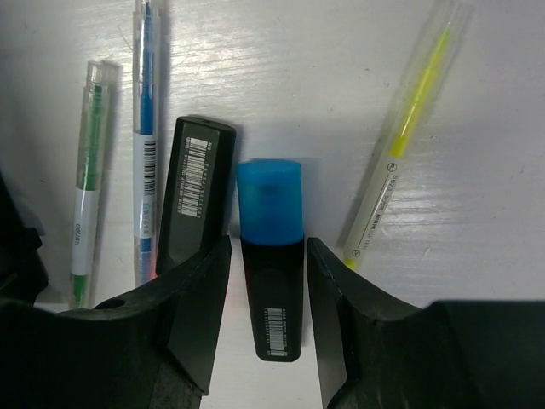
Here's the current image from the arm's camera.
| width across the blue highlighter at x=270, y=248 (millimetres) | 25 |
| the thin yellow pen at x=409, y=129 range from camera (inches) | 5 |
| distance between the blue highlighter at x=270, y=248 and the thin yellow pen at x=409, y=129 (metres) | 0.07 |
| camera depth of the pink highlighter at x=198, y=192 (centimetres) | 14 |
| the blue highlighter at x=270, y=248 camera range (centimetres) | 13 |
